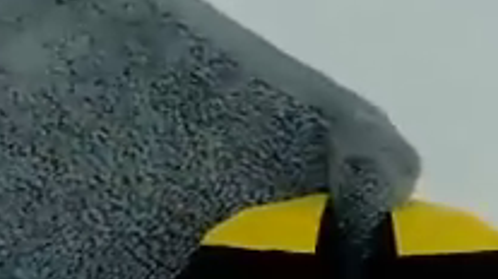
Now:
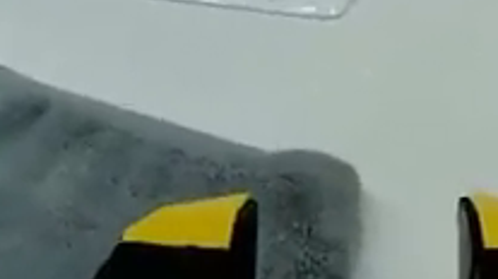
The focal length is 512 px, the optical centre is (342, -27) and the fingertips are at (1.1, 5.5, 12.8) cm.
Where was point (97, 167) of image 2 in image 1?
[104, 39]
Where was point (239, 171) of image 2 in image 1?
[316, 118]
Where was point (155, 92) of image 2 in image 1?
out of view
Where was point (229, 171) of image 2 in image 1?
[306, 115]
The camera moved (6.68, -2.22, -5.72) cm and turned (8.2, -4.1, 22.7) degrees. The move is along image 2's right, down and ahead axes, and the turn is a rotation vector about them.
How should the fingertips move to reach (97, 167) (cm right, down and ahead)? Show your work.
In image 1: (104, 39)
Lens distortion: too large to triangulate
Estimated depth ~ 20.7 cm
Right of the camera ~ -11.5 cm
Down from the camera ~ 9.1 cm
Offset = (right, down, depth) - fingertips = (-11.5, 9.1, 20.7) - (1.1, 5.5, 12.8) = (-12.6, 3.6, 7.9) cm
Is that point where the fingertips would close? no
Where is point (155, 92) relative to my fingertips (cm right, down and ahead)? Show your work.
In image 1: out of view, so can't triangulate
Estimated depth ~ 24.5 cm
Right of the camera ~ -9.6 cm
Down from the camera ~ 6.1 cm
Offset = (right, down, depth) - fingertips = (-9.6, 6.1, 24.5) - (1.1, 5.5, 12.8) = (-10.7, 0.6, 11.7) cm
Is that point where the fingertips would close? no
